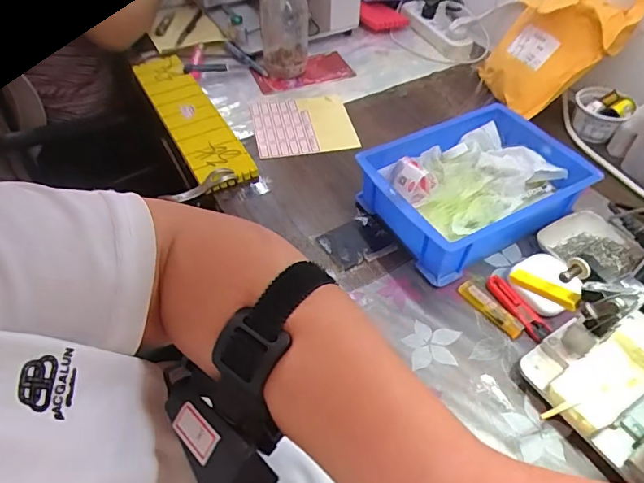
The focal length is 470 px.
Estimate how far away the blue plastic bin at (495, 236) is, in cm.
59.6
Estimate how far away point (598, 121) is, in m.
0.67
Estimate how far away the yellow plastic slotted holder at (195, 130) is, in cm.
76.1
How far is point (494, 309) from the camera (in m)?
0.50
